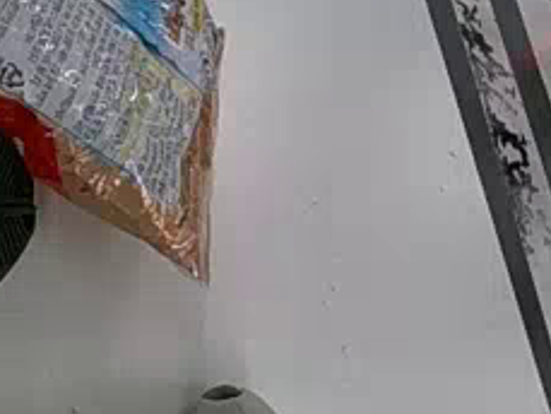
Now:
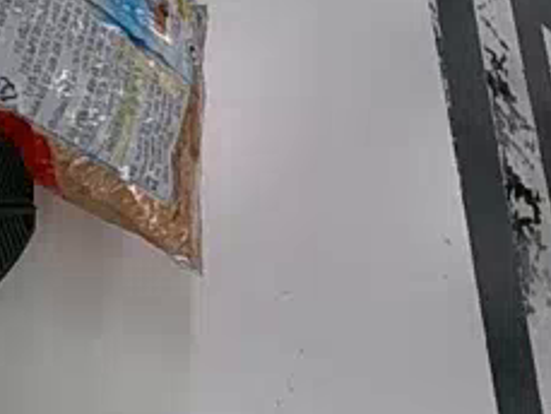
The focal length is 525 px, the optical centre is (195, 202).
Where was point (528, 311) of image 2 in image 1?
[527, 252]
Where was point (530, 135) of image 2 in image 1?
[509, 82]
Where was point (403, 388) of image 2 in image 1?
[432, 287]
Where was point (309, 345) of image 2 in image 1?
[344, 250]
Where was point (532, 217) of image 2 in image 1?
[521, 161]
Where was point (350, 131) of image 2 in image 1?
[352, 59]
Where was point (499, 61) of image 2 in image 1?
[471, 12]
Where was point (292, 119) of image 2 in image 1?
[299, 49]
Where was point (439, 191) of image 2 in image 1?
[440, 110]
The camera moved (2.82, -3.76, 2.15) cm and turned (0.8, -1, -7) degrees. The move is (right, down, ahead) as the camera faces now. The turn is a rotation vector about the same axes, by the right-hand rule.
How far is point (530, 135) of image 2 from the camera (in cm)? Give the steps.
Same point in image 1: (509, 82)
Lens distortion: small
With the camera's turn undone = (509, 82) rotated by (-0.8, 1, 7) degrees = (533, 128)
Shift in y = 128 − 135 = -7 px, too small to triangulate
Estimated depth ≈ 242.5 cm
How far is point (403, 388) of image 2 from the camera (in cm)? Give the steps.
Same point in image 1: (432, 287)
Lens distortion: small
With the camera's turn undone = (432, 287) rotated by (-0.8, 1, 7) degrees = (431, 324)
Shift in y = 324 − 388 = -64 px
Pixels from centre = 324 − 202 = 122 px
Depth = (focal length × move down − pixels from centre × move ahead) / shift = (525 × (-3.76) − 122 × 2.15) / (-64) = (-1974 − 262.3) / (-64) = -2236.3 / (-64) = 34.9 cm
